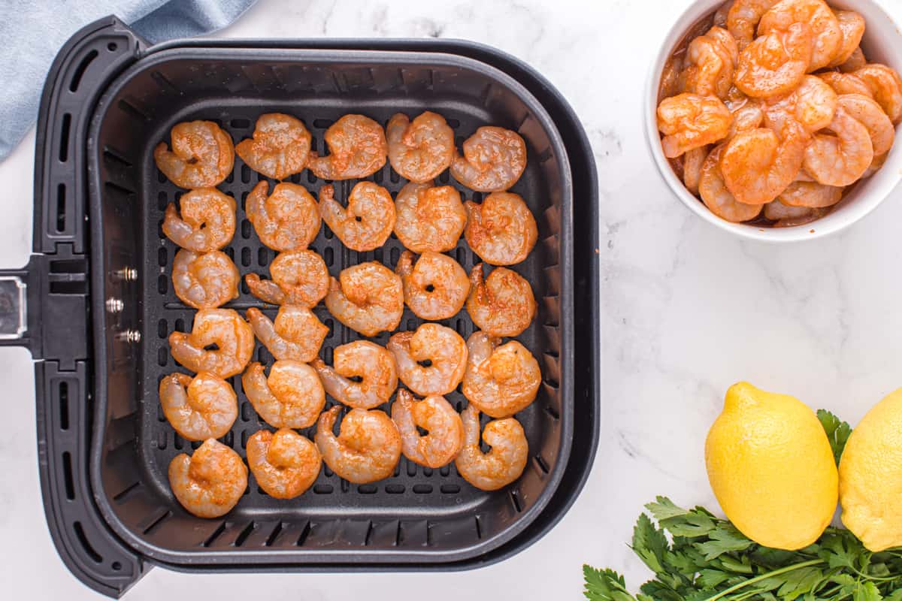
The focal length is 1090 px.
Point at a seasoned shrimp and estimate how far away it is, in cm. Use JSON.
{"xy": [500, 376], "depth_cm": 57.0}
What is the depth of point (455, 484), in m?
0.588
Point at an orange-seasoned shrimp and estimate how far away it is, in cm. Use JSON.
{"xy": [496, 457], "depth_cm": 57.1}
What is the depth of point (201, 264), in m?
0.575
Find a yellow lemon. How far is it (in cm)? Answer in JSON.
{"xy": [771, 466], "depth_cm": 52.3}
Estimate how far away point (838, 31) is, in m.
0.499
